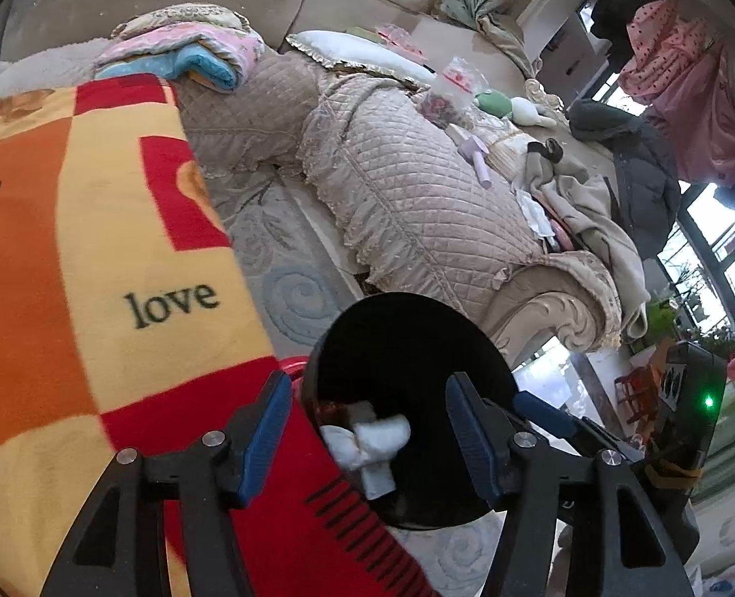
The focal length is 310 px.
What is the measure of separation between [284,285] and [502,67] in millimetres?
1401

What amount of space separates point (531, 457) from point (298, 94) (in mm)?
1108

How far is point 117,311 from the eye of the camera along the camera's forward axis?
0.443ft

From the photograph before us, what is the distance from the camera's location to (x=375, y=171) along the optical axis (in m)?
0.813

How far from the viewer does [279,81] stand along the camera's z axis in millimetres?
800

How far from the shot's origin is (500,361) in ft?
0.934

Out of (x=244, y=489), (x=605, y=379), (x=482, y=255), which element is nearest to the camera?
(x=244, y=489)

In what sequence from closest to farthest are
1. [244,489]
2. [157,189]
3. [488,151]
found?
[244,489] < [157,189] < [488,151]

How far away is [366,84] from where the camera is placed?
0.904m

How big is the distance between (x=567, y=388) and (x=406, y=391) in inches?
30.16

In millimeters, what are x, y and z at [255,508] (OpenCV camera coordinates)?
(-53, 99, 117)

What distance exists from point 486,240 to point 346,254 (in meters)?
0.460

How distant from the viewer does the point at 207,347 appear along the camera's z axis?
0.508 ft

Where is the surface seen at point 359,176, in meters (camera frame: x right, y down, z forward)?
(-0.024, -0.352, 0.862)

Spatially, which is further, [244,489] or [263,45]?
[263,45]

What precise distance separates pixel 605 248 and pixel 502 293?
0.361m

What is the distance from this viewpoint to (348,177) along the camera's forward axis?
89.5cm

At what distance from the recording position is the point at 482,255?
0.640 metres

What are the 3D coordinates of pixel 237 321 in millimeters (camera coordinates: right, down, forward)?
(-77, 14, 175)

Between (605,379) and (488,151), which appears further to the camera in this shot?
(605,379)

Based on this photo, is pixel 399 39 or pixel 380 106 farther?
pixel 399 39

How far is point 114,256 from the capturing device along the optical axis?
0.149m

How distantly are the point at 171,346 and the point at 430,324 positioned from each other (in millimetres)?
229
